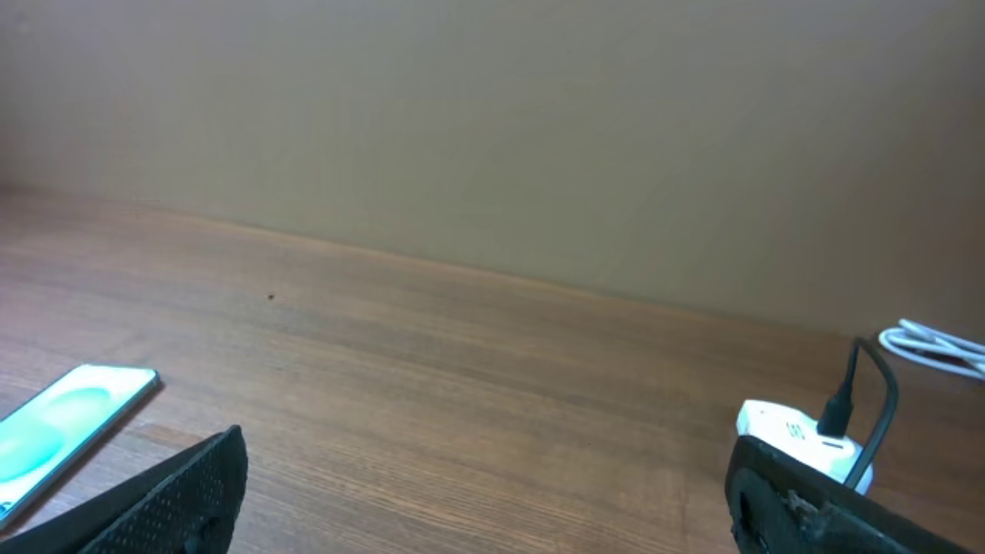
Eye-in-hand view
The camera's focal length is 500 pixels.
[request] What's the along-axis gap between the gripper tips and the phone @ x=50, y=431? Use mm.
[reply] Roughly 184 millimetres
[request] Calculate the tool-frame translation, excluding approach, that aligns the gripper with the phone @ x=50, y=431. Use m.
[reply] Left by 0.294 metres; down by 0.161 metres
